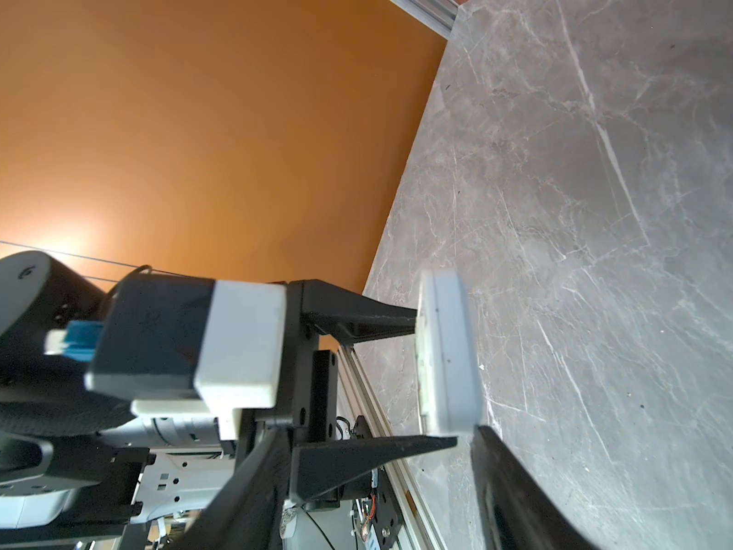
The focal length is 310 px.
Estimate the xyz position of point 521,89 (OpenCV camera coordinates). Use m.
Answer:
(0.209, -0.235, 0.401)

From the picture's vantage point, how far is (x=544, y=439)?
291 mm

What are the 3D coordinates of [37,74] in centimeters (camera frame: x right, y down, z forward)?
(-49.6, -28.5, 47.8)

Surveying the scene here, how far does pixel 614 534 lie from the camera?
0.231 metres

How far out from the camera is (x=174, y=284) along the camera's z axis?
0.311ft

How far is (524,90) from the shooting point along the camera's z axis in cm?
39.7

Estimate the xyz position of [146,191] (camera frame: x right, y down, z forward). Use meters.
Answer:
(-0.396, -0.143, 0.571)

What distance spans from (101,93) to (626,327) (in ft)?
2.485

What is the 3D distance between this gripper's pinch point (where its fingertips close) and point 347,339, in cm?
8.8

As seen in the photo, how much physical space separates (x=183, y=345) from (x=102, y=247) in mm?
659

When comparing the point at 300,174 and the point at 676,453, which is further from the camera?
the point at 300,174

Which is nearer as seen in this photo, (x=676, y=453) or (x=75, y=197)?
(x=676, y=453)

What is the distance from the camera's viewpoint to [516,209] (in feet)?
1.221

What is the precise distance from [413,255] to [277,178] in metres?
0.311

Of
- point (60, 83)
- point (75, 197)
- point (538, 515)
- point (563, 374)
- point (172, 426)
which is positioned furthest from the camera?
point (75, 197)

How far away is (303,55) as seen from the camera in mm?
566

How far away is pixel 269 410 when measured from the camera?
15.0cm

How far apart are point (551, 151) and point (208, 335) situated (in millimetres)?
389

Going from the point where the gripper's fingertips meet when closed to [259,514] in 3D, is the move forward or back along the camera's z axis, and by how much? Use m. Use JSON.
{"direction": "back", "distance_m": 0.020}

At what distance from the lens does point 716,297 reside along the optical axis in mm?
202

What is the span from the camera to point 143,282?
0.095 metres

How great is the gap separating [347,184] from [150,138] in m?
0.357

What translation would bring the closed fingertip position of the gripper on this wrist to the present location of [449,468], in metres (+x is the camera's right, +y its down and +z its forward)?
(0.103, 0.182, 0.299)

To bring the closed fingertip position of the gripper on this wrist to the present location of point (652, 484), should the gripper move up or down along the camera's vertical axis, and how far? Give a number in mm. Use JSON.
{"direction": "down", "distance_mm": 92}

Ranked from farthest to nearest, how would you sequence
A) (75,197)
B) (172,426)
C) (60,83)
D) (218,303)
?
(75,197)
(60,83)
(172,426)
(218,303)

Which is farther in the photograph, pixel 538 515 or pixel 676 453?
pixel 676 453

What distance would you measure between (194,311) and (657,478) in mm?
310
